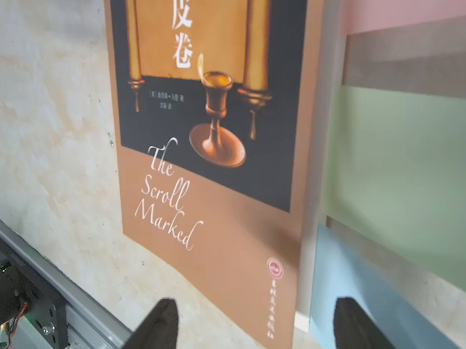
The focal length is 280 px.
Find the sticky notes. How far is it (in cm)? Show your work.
Location: (435, 188)
Endpoints: (400, 255), (448, 97)
Apparent size = √((448 - 400)² + (255 - 97)²) = 165 px
Actual size ≈ 6.1 cm
Distance from the camera = focal length × actual size / apparent size = 280 × 6.1 / 165 = 10.4 cm
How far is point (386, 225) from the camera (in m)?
0.117
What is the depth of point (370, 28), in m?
0.106
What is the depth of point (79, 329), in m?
0.298
